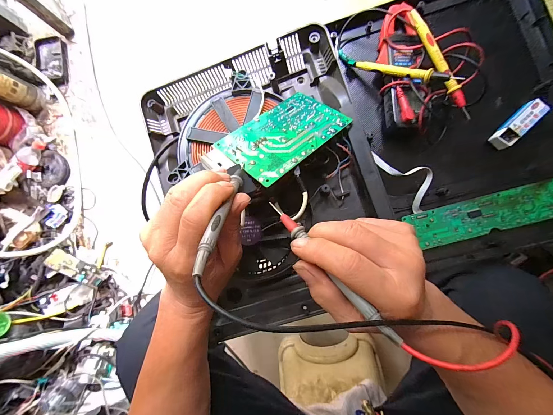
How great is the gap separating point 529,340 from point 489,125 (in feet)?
2.37

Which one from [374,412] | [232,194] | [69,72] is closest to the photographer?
[232,194]

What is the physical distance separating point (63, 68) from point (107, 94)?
0.18 metres

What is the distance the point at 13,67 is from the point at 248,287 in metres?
1.16

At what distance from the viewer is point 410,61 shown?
0.32 metres

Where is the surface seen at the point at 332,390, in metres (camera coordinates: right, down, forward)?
(0.127, 0.412, 0.565)

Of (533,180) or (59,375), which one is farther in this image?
(59,375)

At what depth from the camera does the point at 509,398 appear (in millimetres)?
221

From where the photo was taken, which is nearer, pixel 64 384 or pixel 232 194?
pixel 232 194

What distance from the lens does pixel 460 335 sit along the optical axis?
224 millimetres

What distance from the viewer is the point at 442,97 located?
32.2cm

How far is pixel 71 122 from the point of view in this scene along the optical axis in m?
0.93

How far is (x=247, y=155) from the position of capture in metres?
0.28

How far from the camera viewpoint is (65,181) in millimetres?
902

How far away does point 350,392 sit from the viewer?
20.28 inches

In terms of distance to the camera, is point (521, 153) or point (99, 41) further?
point (99, 41)

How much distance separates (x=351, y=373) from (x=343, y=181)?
52.9 centimetres

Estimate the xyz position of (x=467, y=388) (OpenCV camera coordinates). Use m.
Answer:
(0.176, 0.167, 0.231)

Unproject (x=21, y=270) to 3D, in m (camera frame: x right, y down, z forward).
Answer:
(-0.799, 0.197, 0.784)

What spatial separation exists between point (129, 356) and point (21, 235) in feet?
2.54

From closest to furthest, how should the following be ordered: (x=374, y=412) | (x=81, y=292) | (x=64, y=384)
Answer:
1. (x=374, y=412)
2. (x=64, y=384)
3. (x=81, y=292)

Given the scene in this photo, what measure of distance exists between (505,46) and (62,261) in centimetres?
115.7

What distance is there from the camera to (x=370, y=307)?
0.580 feet
